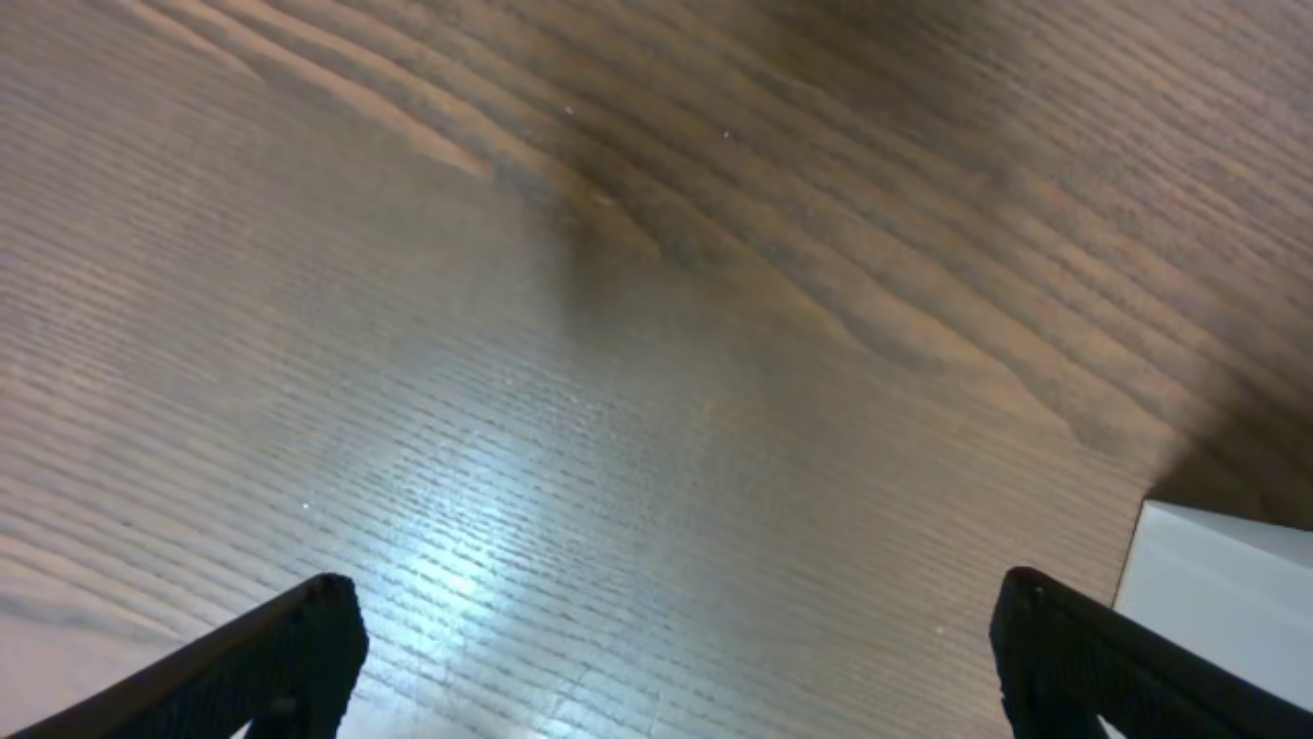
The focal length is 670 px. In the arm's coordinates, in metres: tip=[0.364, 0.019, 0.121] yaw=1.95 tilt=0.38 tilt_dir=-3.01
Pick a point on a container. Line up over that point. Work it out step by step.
Container: pixel (1231, 596)
Where the gripper would land: (620, 436)
Offset right in the image ≈ 0.188 m
Offset up in the image ≈ -0.045 m
Image right, in the arm's axes = (cos(yaw), sin(yaw)) = (cos(1.95), sin(1.95)) = (-0.370, 0.929)
Image up, in the arm's axes = (-sin(yaw), cos(yaw)) = (-0.929, -0.370)
Move = offset right * image right + offset up * image up = 0.188 * (-0.370, 0.929) + (-0.045) * (-0.929, -0.370) = (-0.028, 0.191) m
New position = tip + move = (0.364, 0.019) + (-0.028, 0.191) = (0.336, 0.210) m
Length of the move = sqrt((-0.028)^2 + 0.191^2) = 0.193 m
Lined up before the move (within 0.02 m)? 0.193 >= 0.02, so no
